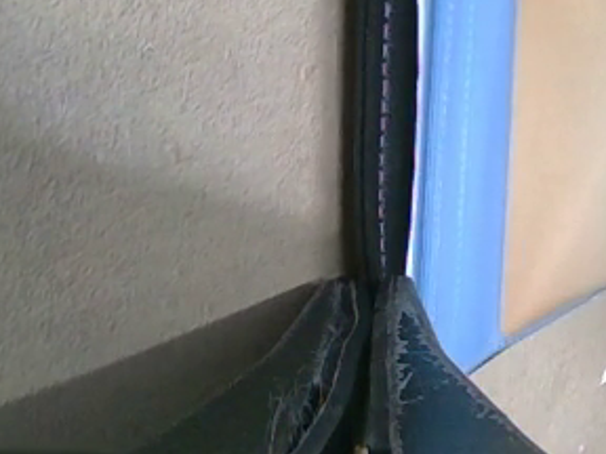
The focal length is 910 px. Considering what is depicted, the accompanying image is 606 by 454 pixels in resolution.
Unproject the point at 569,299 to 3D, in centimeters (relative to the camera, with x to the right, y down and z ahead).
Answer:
(5.8, 1.6, 19.2)

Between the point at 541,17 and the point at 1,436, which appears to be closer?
the point at 1,436

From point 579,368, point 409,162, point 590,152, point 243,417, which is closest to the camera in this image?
point 243,417

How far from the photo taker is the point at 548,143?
16.6 cm

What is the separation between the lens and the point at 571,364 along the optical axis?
0.23 metres

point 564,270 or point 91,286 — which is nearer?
point 91,286

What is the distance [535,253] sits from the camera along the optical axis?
17.6 cm

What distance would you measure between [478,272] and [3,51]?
94 mm

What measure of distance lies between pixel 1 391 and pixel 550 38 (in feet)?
0.34

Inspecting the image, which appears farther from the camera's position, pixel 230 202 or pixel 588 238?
pixel 588 238

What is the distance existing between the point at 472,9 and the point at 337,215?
0.04 m

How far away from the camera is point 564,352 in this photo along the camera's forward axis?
0.723 ft

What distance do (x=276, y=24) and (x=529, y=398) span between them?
0.414ft

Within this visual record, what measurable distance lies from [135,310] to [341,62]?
0.154ft

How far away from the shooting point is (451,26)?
0.14 metres

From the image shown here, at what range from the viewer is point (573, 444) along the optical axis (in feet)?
0.79

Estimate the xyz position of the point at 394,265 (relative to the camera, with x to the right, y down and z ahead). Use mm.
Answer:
(16, 6, 150)

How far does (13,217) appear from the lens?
0.11m

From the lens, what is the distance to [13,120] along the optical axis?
10.7 centimetres

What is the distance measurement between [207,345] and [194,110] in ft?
0.12

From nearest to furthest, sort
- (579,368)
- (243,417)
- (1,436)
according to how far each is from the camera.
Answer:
(243,417) → (1,436) → (579,368)

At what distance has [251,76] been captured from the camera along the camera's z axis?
12.7cm

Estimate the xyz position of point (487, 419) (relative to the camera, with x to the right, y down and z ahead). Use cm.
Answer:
(1.8, 1.8, 8.8)
